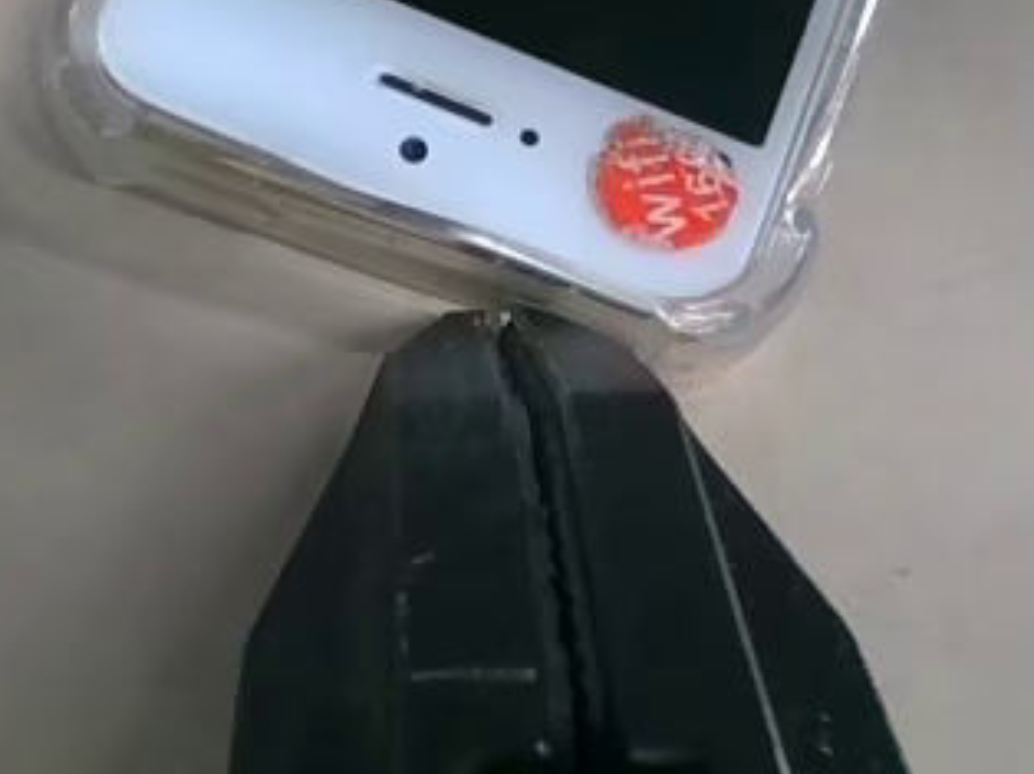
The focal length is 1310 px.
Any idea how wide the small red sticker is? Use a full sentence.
The breadth of the small red sticker is about 0.4 in.
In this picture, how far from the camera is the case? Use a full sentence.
The camera sees the case at a depth of 3.9 in.
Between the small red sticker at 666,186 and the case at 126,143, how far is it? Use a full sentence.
The real-world distance between the case at 126,143 and the small red sticker at 666,186 is approximately 1.6 in.
